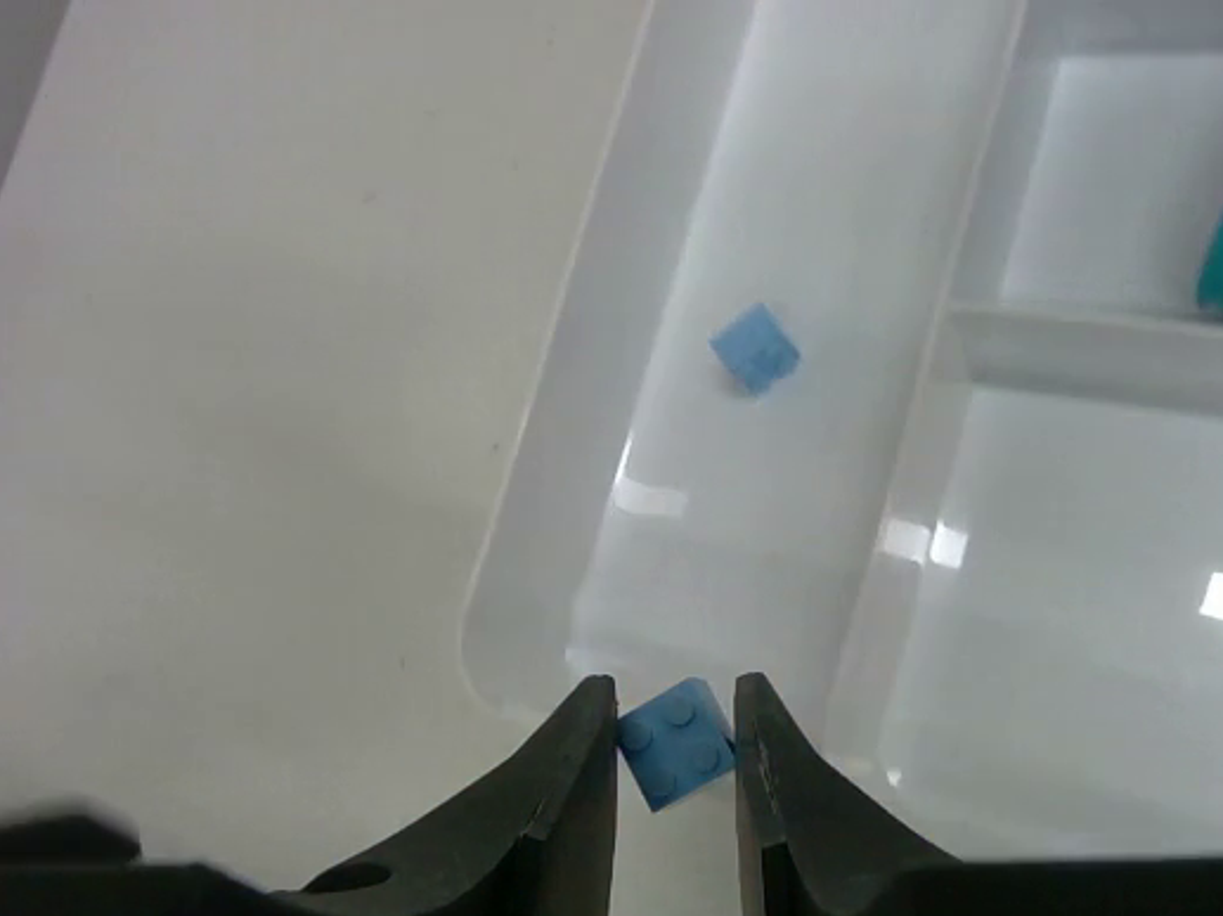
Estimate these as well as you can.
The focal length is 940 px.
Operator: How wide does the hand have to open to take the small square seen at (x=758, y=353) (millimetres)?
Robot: Around 15mm across.
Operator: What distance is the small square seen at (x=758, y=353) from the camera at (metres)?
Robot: Roughly 0.22m from the viewpoint.
